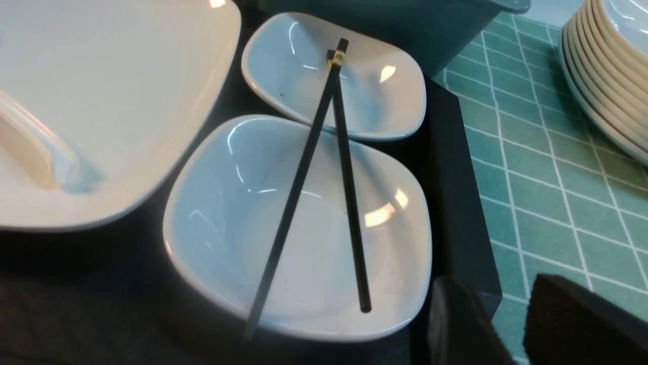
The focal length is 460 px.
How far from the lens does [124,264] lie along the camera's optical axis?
202mm

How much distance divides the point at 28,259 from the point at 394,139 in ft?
0.638

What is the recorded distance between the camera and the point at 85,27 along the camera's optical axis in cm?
30.0

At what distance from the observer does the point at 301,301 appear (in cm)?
21.5

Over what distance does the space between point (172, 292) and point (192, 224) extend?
0.030m

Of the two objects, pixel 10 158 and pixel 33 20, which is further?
pixel 33 20

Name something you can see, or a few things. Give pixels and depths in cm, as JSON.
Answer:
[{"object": "chopsticks", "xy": [346, 167], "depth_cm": 26.0}]

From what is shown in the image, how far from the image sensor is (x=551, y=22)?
606 mm

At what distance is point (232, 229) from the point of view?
229 millimetres

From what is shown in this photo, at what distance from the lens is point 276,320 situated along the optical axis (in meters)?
0.178

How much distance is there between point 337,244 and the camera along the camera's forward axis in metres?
0.246

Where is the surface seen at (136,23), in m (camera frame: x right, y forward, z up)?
(-0.136, 0.318, 0.115)

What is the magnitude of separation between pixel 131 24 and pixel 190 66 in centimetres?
5.6

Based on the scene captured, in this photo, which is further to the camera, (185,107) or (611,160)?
(611,160)

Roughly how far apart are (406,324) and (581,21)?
0.405 metres

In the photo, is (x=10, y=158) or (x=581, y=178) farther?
(x=581, y=178)

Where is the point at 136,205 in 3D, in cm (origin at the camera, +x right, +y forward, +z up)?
(-8.5, 20.0, -0.6)

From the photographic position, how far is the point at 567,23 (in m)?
0.492
